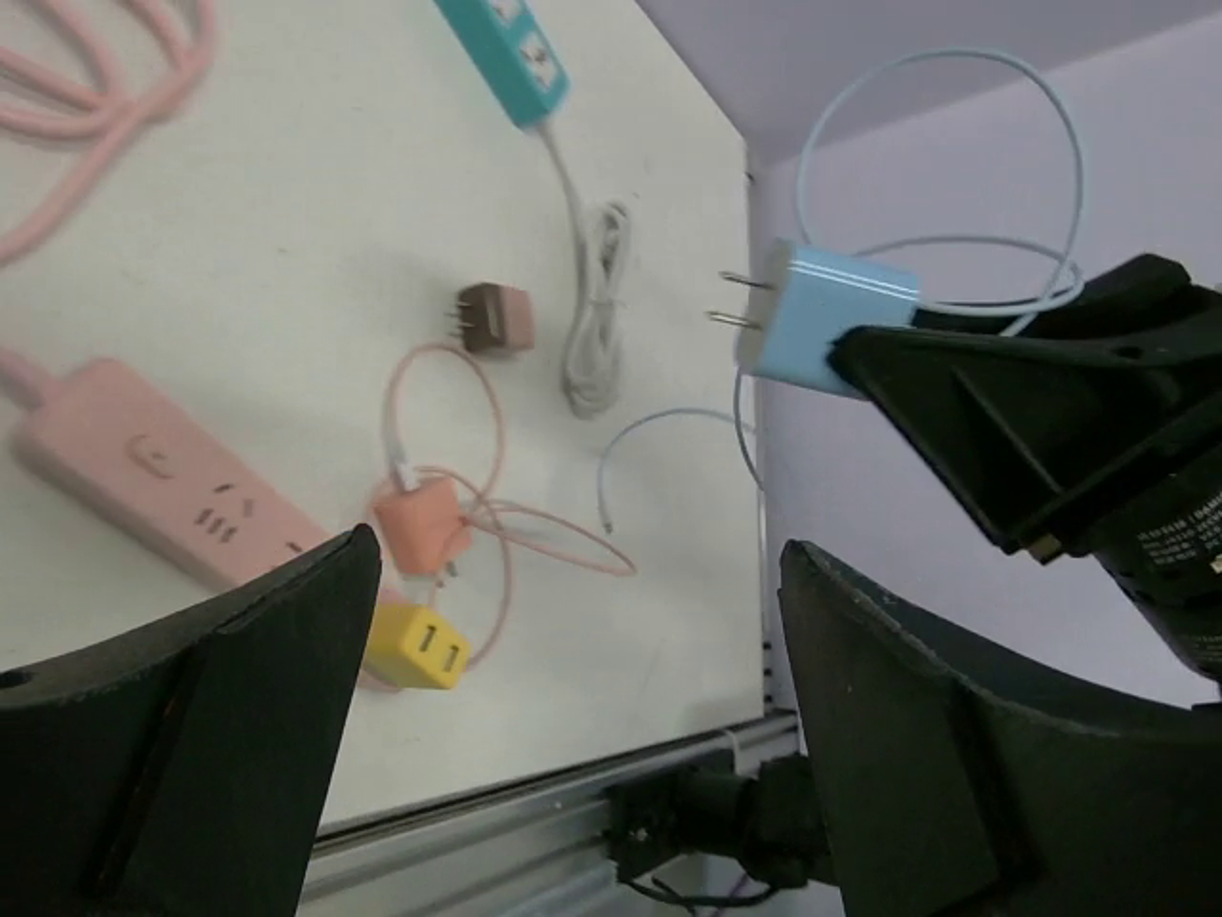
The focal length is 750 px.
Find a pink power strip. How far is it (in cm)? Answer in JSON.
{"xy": [107, 438], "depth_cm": 27.6}
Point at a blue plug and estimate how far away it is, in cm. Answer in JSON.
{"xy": [816, 295], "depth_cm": 22.1}
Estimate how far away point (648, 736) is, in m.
0.614
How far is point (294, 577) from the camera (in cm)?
11.6
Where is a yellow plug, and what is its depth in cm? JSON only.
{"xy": [413, 648], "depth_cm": 32.8}
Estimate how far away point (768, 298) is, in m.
0.225
